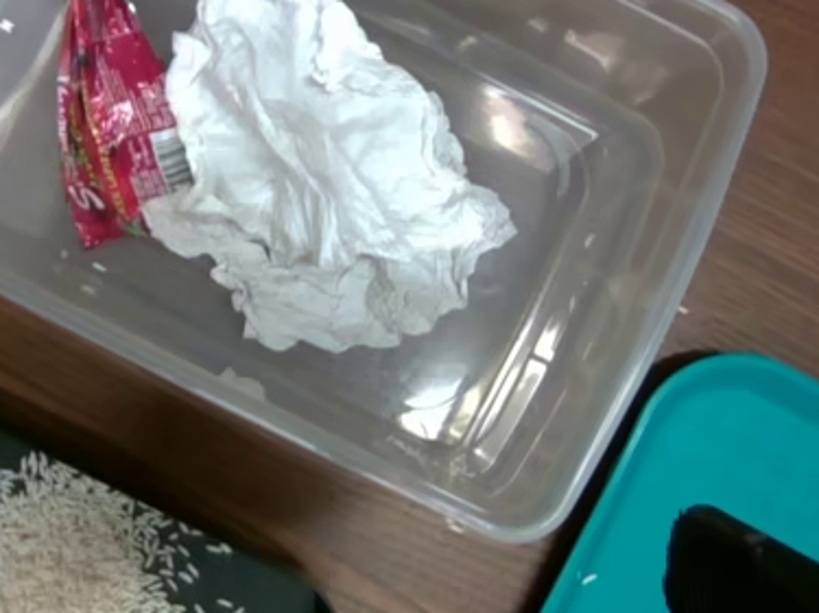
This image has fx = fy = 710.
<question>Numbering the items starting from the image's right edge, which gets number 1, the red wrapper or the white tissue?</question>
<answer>The white tissue.</answer>
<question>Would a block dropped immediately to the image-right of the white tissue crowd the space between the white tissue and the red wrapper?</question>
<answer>No.</answer>
